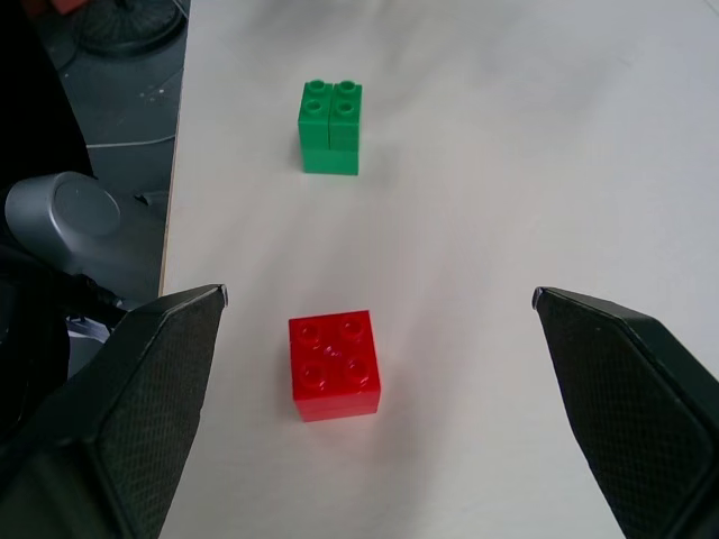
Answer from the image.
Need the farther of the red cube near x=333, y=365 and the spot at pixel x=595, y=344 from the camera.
The red cube near x=333, y=365 lies farther out.
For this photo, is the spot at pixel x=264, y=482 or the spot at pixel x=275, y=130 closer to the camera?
the spot at pixel x=264, y=482
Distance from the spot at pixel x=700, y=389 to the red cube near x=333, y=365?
They're about 11.1 cm apart.
